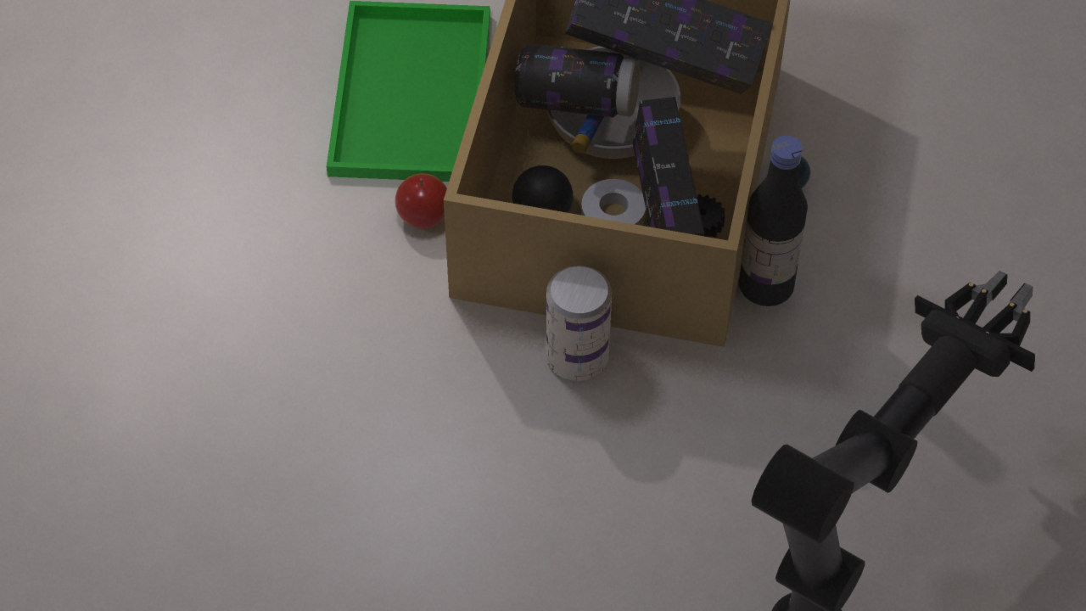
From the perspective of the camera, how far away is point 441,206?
2309mm

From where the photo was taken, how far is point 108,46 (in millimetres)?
2495

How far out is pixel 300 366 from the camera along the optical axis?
2236mm

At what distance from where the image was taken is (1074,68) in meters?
2.48

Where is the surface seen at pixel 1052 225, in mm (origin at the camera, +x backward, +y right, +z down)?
(-2347, 562, -88)

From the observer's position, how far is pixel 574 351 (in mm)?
2176

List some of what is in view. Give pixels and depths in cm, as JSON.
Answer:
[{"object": "jar", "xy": [577, 81], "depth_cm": 230.5}, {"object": "bottle", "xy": [775, 228], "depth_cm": 217.1}]

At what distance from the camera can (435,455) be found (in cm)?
217.3

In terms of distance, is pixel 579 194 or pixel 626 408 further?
pixel 579 194

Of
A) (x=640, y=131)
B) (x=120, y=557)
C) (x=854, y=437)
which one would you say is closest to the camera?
(x=854, y=437)

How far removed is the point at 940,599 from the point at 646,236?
45.9 centimetres

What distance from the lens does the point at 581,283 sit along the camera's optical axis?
2148 mm

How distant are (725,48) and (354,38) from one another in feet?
1.56

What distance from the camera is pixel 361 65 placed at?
8.120ft

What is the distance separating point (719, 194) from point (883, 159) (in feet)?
0.64

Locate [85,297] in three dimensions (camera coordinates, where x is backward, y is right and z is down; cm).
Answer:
(-228.6, -49.2, -0.9)

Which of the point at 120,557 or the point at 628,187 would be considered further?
the point at 628,187

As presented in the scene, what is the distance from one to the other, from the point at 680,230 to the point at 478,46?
437 mm
